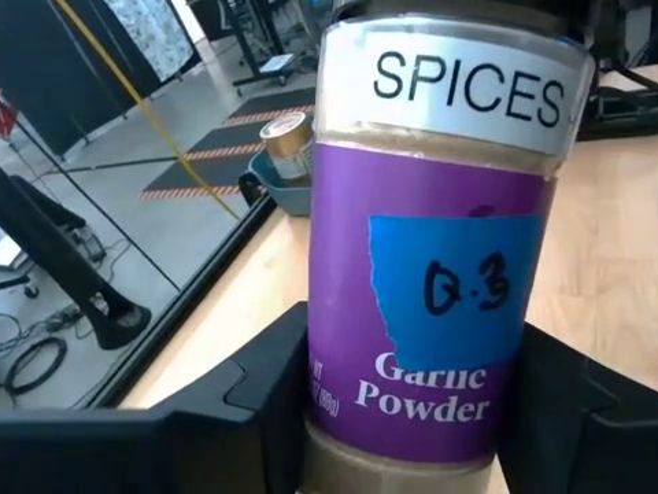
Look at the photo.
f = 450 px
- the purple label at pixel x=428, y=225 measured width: 0.036 metres
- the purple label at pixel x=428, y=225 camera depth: 0.066 metres
